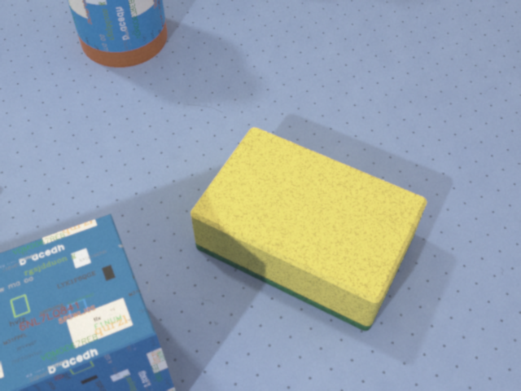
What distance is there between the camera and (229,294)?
364 millimetres

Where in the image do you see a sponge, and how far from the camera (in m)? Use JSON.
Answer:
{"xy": [308, 226], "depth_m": 0.344}

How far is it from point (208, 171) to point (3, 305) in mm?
178

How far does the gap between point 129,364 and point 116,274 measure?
0.122 ft

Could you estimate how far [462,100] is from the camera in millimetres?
448

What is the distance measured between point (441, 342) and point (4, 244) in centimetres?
25.7

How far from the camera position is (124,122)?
43.6 cm

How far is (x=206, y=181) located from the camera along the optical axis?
1.340ft

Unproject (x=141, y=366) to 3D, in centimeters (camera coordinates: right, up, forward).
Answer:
(-5.0, -7.2, 27.2)

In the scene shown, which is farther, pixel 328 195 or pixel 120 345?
pixel 328 195

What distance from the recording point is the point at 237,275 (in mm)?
371

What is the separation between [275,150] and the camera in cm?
37.3

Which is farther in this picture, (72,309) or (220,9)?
(220,9)

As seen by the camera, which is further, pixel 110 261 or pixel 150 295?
pixel 150 295

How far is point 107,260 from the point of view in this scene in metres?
0.27

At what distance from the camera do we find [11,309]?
0.851ft

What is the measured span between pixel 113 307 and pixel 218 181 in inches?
4.71

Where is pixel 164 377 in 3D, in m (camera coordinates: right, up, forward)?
(-0.044, -0.083, 0.293)
